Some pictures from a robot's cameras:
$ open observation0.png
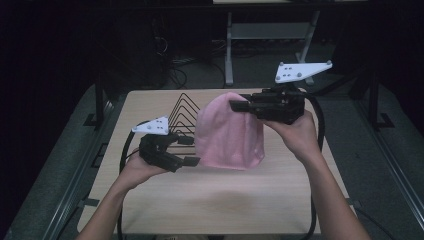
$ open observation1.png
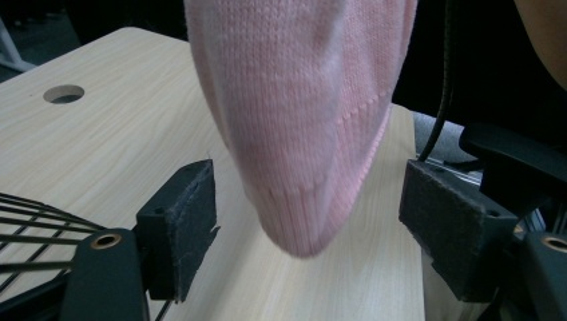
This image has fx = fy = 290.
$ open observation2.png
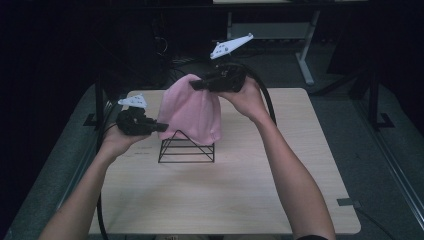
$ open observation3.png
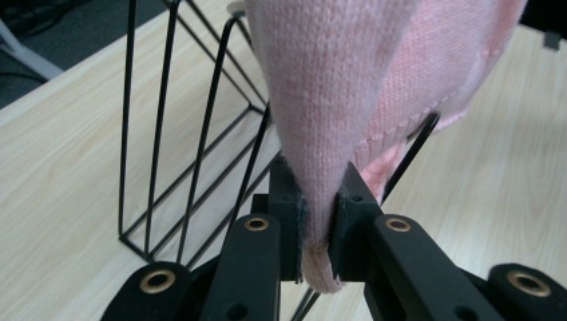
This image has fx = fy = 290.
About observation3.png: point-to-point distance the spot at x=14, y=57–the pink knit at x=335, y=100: 187.4 centimeters
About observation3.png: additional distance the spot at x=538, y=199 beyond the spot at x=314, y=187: 21.9 centimeters
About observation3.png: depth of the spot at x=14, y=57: 135.7 centimeters
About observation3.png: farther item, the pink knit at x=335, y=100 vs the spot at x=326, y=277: the spot at x=326, y=277
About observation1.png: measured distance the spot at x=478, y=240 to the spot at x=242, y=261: 24.6 centimeters
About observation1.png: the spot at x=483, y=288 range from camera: 7.1 centimeters
